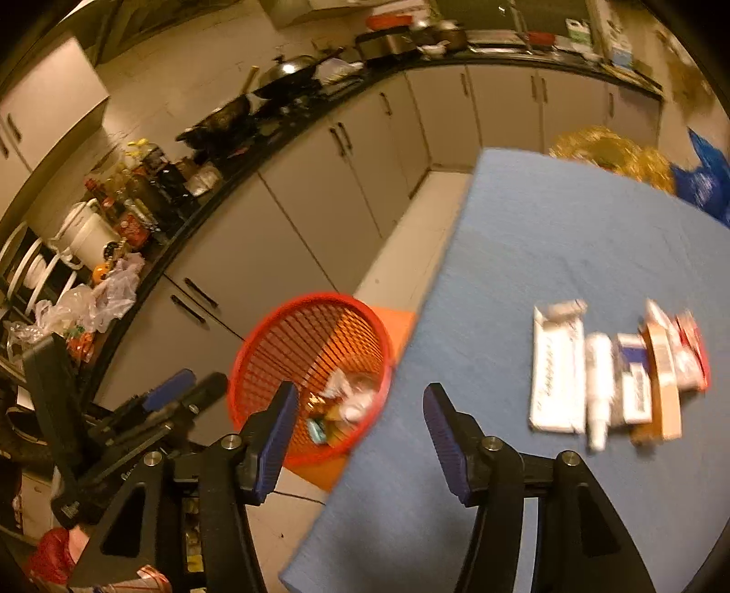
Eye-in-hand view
Question: camera to pixel (508,465) longer than camera to pixel (326,226)? Write 1 for yes and 0 for no.
Answer: 0

Question: What's the z-distance of pixel (392,140) from the camera? Answer in millimeters.
Answer: Maybe 1205 mm.

Question: What's the z-distance of pixel (190,245) from the camera? Answer in millimeters.
Answer: Maybe 608 mm.

Question: Pixel (237,282): less than 960 mm from camera? Write 1 for yes and 0 for no.
Answer: 1

Question: Give the depth of pixel (442,360) relative to the camera. Answer in millimeters.
Answer: It's roughly 256 mm from the lens.

Question: Find the depth of pixel (320,173). Answer in millimeters.
Answer: Pixel (320,173) sits about 907 mm away.

